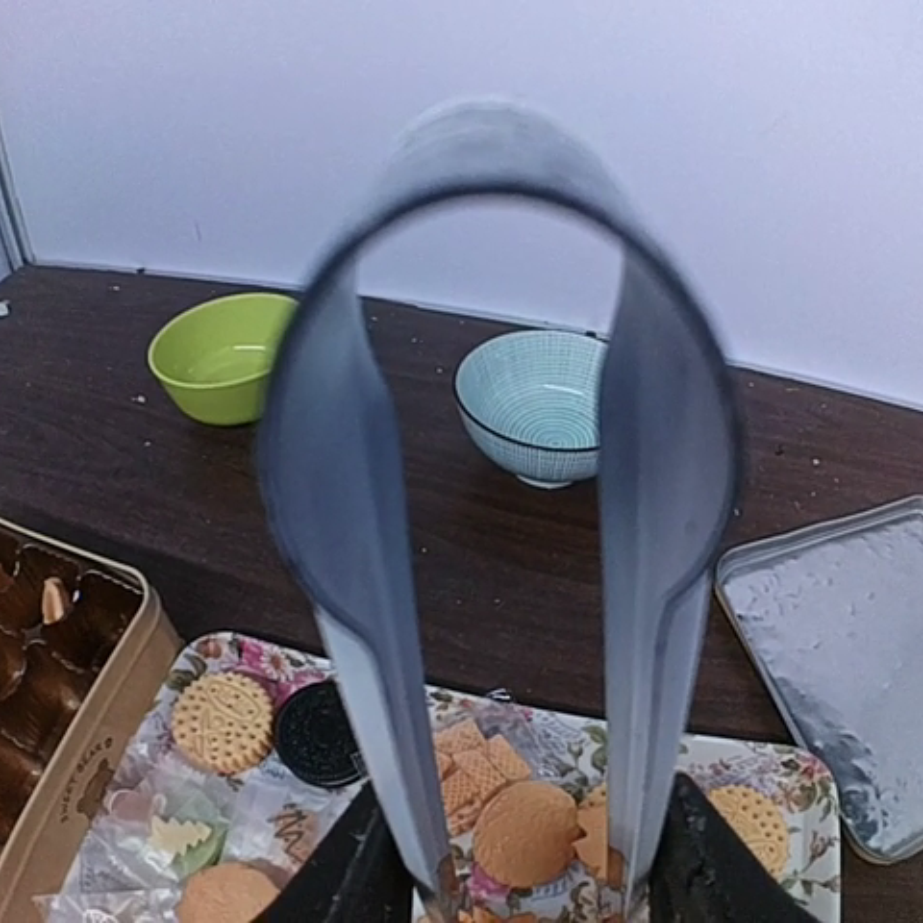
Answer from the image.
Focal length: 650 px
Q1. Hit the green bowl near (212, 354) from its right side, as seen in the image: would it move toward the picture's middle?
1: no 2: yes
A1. 1

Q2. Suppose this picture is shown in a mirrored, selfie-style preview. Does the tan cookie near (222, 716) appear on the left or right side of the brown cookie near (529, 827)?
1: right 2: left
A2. 1

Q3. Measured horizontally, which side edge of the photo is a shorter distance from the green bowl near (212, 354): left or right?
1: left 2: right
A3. 1

